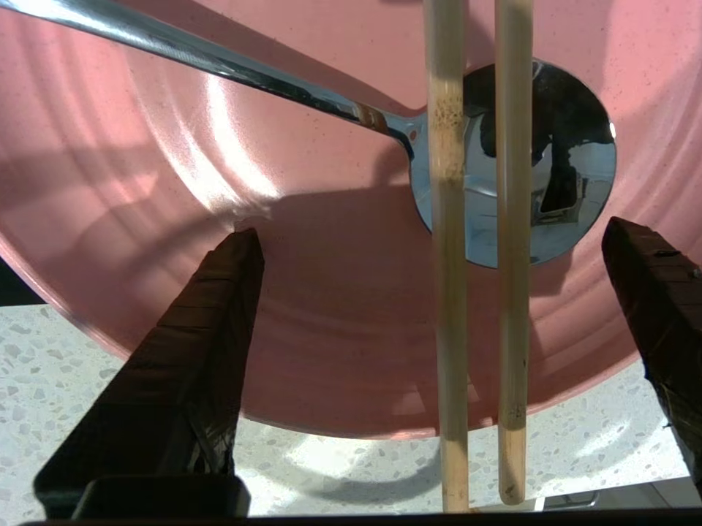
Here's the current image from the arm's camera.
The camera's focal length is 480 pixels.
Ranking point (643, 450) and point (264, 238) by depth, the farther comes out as point (643, 450).
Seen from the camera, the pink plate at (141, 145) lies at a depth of 12.1cm.
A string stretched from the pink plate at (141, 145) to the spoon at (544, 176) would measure 10.2cm.
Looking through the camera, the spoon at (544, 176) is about 12.1cm away.
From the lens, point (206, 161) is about 12.5cm away.
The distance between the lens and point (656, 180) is 12.6cm.
